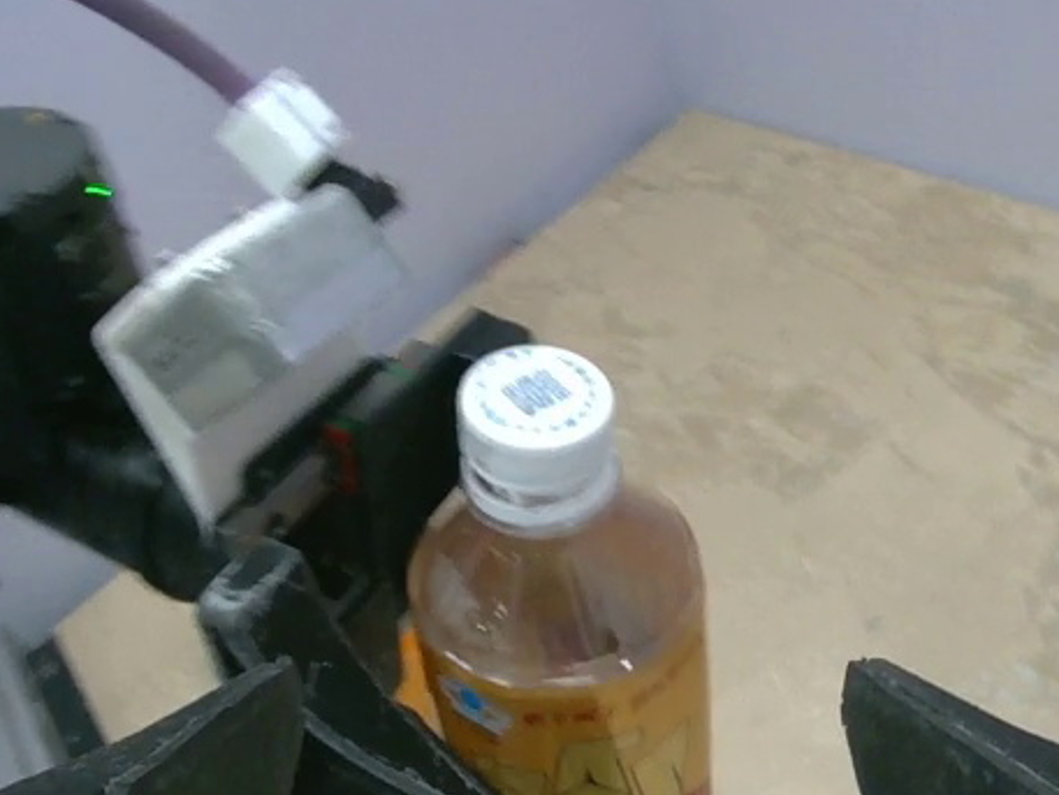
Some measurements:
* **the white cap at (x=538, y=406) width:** 2.9 centimeters
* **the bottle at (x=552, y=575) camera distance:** 20.5 centimeters
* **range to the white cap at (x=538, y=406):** 19.1 centimeters
